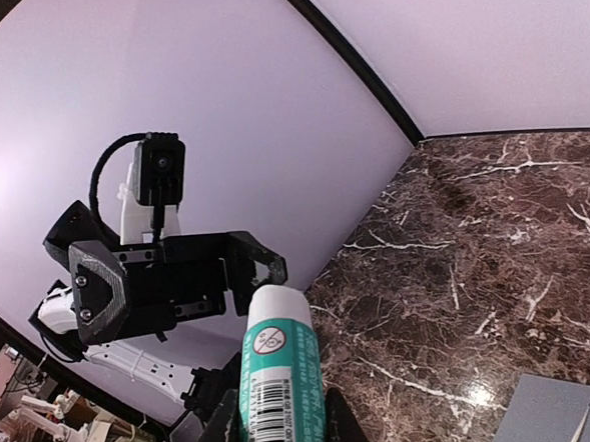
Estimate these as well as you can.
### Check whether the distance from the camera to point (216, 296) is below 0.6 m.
Yes.

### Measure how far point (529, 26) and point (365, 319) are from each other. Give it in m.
It comes to 0.573 m.

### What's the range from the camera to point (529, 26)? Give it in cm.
40.6 cm.

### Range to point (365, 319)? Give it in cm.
The depth is 56.6 cm.

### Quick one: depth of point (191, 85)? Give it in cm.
Its depth is about 65.5 cm.

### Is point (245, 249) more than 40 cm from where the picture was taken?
No.

